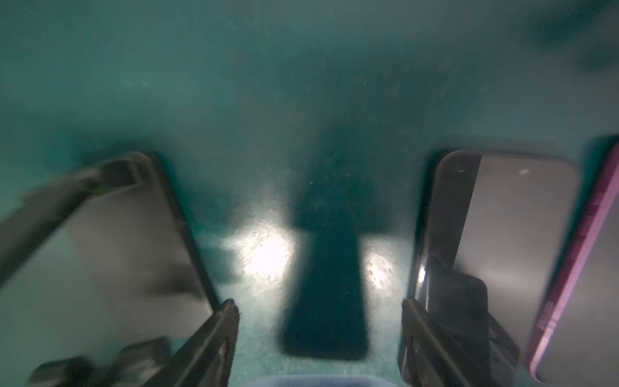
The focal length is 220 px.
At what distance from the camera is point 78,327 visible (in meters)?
0.16

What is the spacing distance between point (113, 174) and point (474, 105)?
0.20m

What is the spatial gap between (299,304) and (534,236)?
0.14 m

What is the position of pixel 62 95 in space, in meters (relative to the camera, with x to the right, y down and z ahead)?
(-0.151, -0.051, 0.128)

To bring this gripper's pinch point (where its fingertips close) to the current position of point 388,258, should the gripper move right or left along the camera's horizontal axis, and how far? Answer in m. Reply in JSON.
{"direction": "right", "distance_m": 0.043}

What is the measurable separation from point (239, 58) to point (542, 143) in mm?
166

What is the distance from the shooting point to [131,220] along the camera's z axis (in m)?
0.14

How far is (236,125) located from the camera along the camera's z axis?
0.406ft

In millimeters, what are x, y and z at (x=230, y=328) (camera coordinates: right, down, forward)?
(-35, 53, 87)

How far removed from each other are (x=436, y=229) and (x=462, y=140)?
4.7 cm

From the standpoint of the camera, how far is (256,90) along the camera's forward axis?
119 mm

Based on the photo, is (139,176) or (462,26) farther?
(139,176)

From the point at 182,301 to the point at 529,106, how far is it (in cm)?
23.0

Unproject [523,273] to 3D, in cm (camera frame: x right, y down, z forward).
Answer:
(11.9, 4.7, 12.6)

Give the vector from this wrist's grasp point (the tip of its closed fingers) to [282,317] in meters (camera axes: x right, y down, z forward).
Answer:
(-0.023, 0.031, 0.051)

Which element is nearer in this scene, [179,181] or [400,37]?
[400,37]

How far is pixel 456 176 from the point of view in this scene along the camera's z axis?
116 millimetres

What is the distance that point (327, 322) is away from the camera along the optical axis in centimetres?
14.3

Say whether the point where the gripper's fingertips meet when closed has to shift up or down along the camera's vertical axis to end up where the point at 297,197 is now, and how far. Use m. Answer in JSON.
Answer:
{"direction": "up", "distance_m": 0.045}

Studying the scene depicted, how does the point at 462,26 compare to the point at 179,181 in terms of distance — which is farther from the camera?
the point at 179,181

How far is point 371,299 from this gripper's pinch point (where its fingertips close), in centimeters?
5.8

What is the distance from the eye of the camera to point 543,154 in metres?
0.12

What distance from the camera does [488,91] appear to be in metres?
0.11

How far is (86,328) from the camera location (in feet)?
0.53

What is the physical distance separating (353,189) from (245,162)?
0.07m
